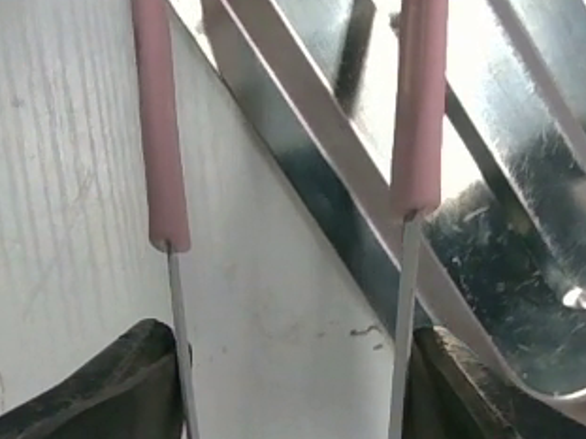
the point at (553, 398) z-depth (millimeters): 219
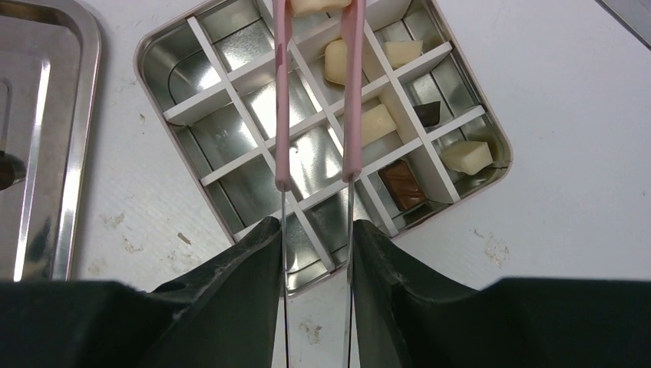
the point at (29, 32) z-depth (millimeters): 243
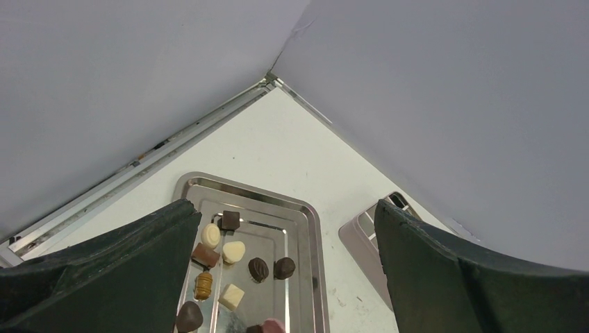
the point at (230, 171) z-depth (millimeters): 539
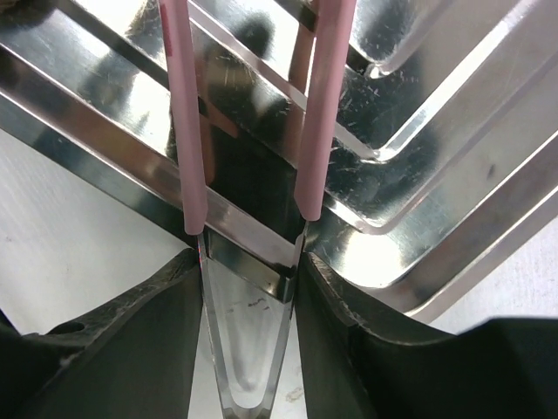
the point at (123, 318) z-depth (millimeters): 75
